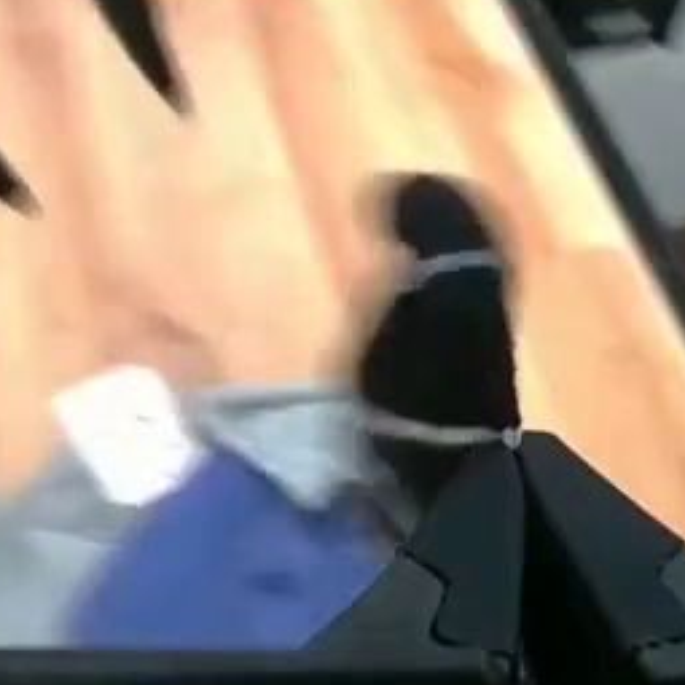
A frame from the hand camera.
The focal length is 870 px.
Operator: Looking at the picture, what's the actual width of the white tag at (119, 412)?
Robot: 40 millimeters
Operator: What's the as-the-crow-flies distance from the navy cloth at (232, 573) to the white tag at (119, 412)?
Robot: 83 millimeters
